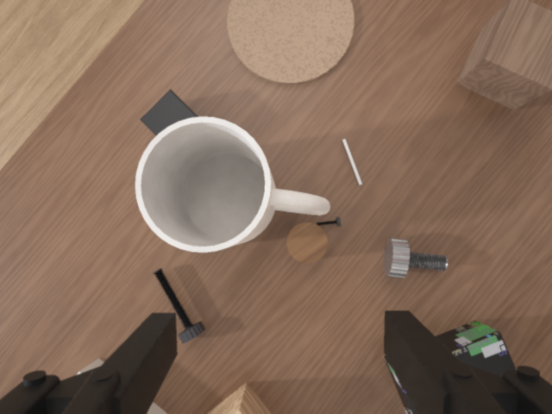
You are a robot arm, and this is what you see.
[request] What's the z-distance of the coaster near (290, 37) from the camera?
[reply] 32.6 cm
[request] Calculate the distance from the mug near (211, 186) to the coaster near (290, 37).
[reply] 13.2 cm
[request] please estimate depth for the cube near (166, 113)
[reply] 29.8 cm
